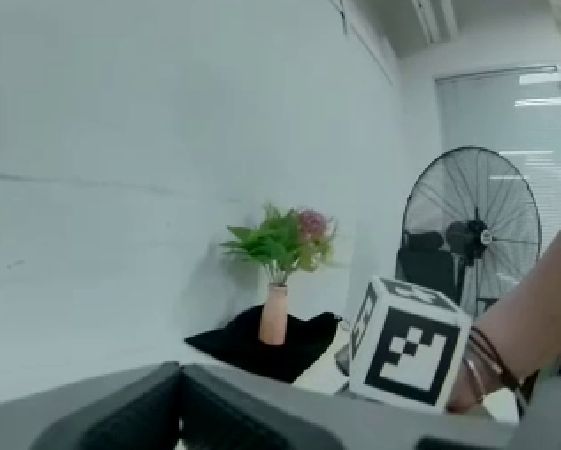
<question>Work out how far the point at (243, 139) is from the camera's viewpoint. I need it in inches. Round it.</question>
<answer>26 inches.</answer>
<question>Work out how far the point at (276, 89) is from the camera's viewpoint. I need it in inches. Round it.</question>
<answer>30 inches.</answer>
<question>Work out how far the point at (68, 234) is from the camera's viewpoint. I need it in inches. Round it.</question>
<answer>13 inches.</answer>
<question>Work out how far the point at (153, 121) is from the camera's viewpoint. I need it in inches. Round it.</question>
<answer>17 inches.</answer>
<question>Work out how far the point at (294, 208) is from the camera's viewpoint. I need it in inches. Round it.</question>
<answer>33 inches.</answer>
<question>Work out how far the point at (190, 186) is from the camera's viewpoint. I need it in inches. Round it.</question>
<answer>20 inches.</answer>
